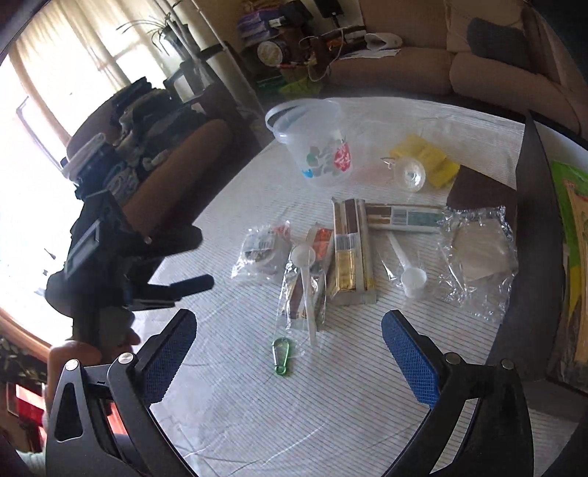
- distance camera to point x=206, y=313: 30 cm.
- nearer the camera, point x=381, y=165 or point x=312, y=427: Point x=312, y=427.
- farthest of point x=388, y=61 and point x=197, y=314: Point x=388, y=61.
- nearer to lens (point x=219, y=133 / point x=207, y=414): Point x=207, y=414.
